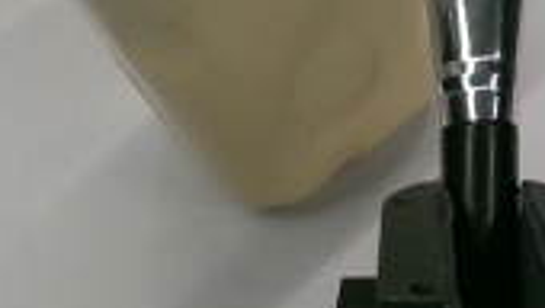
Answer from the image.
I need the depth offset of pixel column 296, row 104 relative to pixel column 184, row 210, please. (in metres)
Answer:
Approx. -0.046 meters
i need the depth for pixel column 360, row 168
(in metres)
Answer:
Approx. 0.230 meters
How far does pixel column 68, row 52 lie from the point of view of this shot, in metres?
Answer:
Approx. 0.304 meters
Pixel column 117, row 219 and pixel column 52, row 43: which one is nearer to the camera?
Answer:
Pixel column 117, row 219
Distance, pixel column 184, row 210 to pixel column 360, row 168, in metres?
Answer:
Approx. 0.061 meters
